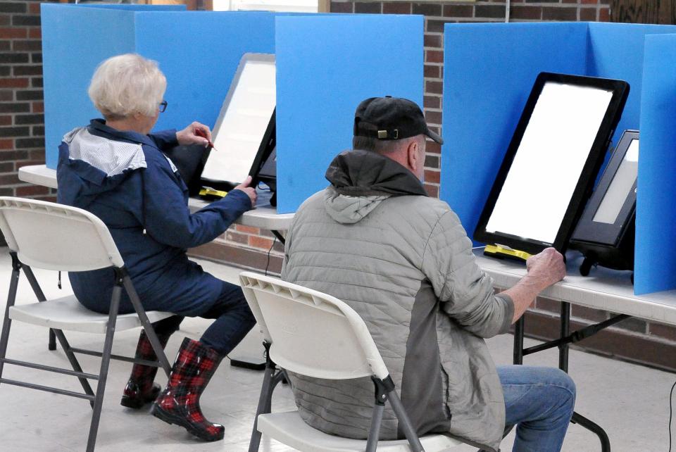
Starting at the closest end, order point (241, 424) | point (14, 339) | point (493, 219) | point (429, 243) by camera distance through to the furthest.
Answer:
point (429, 243) < point (493, 219) < point (241, 424) < point (14, 339)

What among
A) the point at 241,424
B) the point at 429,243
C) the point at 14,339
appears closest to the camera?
the point at 429,243

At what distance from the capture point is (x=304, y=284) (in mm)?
3747

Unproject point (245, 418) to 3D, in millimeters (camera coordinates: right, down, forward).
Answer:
(-296, 616, 5954)

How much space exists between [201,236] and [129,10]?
4.65 feet

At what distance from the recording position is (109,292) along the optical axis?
5.42 metres

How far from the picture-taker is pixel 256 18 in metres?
7.06

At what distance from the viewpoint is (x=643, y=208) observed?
3.98m

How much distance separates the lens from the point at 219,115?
6.71m

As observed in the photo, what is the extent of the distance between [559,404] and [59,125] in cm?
395

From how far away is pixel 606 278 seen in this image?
4.37m

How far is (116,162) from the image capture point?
210 inches

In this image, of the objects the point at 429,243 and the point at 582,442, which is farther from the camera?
the point at 582,442

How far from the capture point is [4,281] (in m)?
9.32

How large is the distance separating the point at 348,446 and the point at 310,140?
7.94 ft

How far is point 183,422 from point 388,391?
82.2 inches

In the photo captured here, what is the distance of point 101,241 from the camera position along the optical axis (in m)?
5.03

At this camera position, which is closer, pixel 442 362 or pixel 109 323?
pixel 442 362

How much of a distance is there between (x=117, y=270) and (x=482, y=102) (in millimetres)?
1125

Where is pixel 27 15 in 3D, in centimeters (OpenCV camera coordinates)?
(-182, -123, 1089)

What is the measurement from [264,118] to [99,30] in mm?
905

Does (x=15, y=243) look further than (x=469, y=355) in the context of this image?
Yes

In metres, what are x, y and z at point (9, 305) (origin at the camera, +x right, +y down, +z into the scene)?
(-0.98, 0.24, 5.53)
